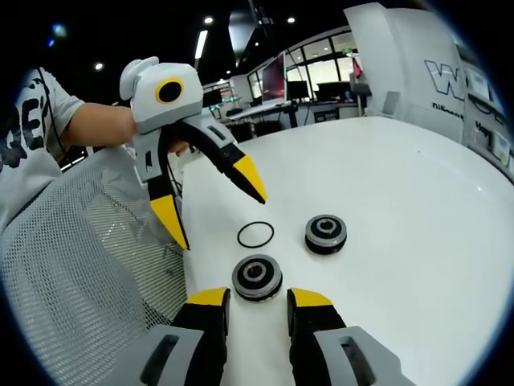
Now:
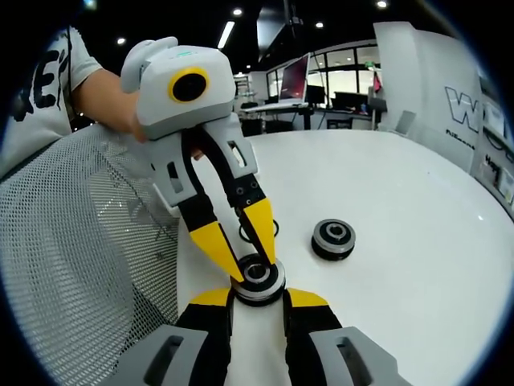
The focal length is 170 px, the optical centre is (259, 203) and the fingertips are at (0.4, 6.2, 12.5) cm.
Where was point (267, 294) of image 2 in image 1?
[265, 291]
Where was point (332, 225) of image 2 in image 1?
[322, 221]
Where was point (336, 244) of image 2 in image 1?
[328, 238]
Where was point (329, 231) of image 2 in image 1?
[320, 227]
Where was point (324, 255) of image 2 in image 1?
[317, 250]
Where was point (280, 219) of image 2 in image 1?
[274, 221]
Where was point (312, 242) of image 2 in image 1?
[305, 238]
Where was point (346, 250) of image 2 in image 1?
[339, 242]
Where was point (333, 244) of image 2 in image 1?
[325, 238]
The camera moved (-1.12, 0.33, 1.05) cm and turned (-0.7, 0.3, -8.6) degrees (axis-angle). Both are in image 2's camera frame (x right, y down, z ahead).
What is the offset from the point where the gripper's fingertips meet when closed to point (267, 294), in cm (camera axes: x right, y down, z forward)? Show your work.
Match in image 1: (265, 291)
Lens distortion: too large to triangulate
Depth by eye ≈ 10.6 cm
Right of the camera ≈ 0.6 cm
Down from the camera ≈ 6.3 cm
Offset = (right, down, depth) − fingertips = (0.6, 6.3, 10.6) − (0.4, 6.2, 12.5) = (0.2, 0.1, -1.9) cm
Is that point where the fingertips would close? yes
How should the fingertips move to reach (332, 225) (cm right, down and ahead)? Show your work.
Match in image 1: (322, 221)
Lens distortion: too large to triangulate
Depth by eye ≈ 15.0 cm
Right of the camera ≈ 6.9 cm
Down from the camera ≈ 2.0 cm
Offset = (right, down, depth) − fingertips = (6.9, 2.0, 15.0) − (0.4, 6.2, 12.5) = (6.5, -4.2, 2.5) cm
Is that point where the fingertips would close? no
